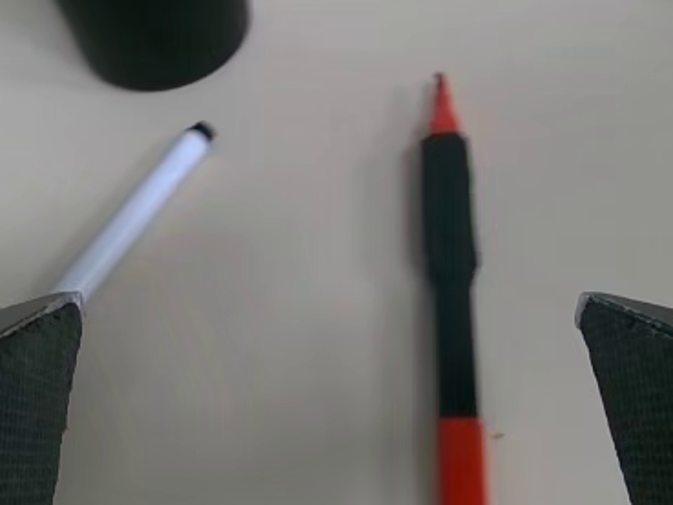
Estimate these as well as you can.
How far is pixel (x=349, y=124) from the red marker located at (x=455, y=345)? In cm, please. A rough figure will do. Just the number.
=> 8
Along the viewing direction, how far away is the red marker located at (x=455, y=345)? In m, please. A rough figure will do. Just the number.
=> 0.17
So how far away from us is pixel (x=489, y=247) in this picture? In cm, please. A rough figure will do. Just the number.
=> 19
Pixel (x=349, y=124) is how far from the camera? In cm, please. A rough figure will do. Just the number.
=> 22
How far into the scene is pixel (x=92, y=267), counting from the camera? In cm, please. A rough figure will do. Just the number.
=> 19
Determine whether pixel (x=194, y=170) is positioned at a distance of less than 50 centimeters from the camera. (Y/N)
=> Y
